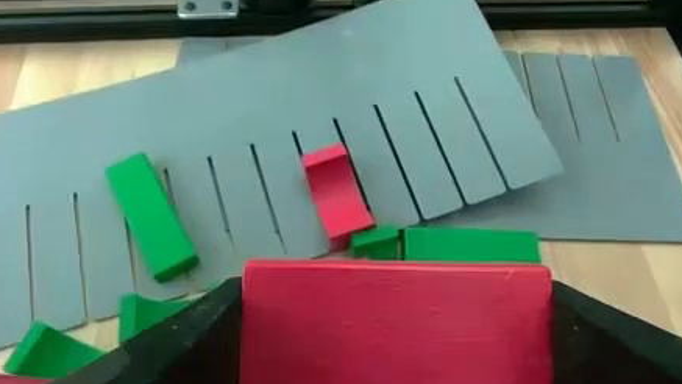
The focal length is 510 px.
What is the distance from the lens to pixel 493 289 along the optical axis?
10.1 cm

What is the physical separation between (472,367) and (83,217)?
1.060 ft

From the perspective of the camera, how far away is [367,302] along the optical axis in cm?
10.1

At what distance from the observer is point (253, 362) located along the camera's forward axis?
0.324ft

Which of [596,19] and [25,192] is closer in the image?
[25,192]

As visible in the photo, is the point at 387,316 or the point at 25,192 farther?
the point at 25,192

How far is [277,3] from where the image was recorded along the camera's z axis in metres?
0.424

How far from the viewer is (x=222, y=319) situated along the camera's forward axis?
3.36 inches

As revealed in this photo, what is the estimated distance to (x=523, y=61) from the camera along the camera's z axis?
1.451 feet

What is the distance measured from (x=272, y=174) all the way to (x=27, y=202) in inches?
6.77

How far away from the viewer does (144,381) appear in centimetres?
6.3

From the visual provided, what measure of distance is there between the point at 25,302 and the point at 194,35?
0.816 feet

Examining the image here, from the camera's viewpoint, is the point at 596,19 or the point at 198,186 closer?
the point at 198,186

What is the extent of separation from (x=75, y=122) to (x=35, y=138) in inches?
1.21

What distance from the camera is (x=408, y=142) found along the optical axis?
1.210 ft

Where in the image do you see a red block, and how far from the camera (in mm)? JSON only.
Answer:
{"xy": [389, 339], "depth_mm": 100}

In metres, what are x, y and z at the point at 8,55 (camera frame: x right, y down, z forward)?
(-0.277, -0.114, 0.426)

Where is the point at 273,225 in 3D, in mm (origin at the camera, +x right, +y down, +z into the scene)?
(-46, 23, 349)
